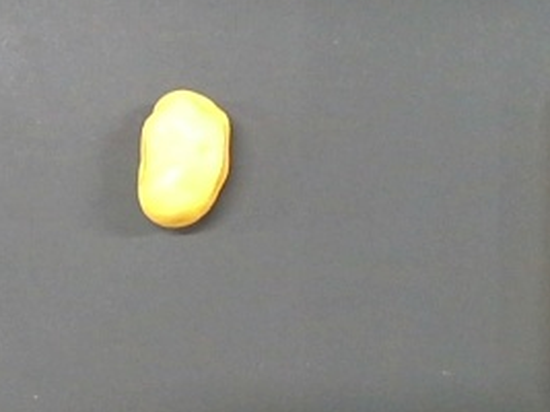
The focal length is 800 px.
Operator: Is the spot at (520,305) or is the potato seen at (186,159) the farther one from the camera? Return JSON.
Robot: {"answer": "spot at (520,305)"}
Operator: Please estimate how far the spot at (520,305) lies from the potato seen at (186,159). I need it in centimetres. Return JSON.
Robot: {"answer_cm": 27.1}
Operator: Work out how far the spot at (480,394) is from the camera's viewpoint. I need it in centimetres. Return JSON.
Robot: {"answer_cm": 61.6}
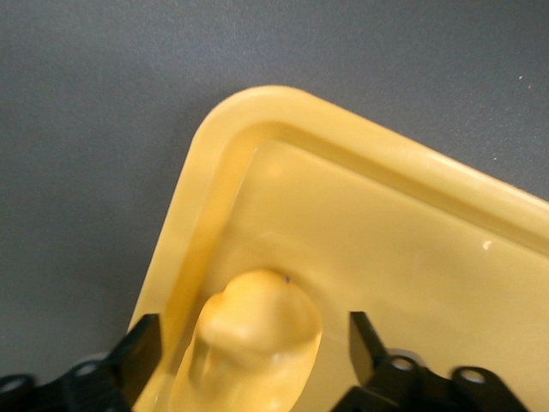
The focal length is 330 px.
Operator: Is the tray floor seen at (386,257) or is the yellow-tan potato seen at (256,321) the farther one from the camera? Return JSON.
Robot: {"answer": "tray floor"}
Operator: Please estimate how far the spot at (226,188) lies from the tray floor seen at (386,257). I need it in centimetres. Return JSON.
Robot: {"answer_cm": 9.2}
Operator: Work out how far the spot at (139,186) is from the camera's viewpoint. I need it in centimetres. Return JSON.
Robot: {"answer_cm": 17.5}
